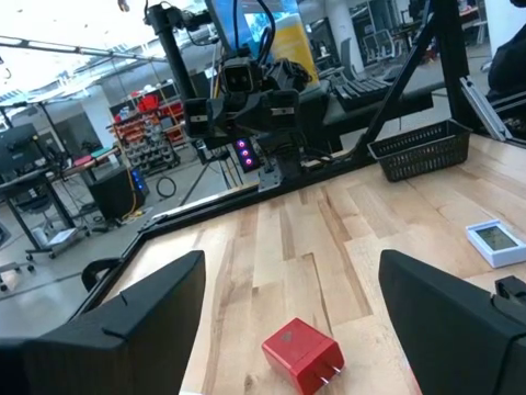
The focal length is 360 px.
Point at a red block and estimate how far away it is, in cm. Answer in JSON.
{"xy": [300, 353], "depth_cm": 28.9}
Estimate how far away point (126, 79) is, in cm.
479.8
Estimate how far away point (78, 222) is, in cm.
503.7
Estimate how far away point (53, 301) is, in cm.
311.3
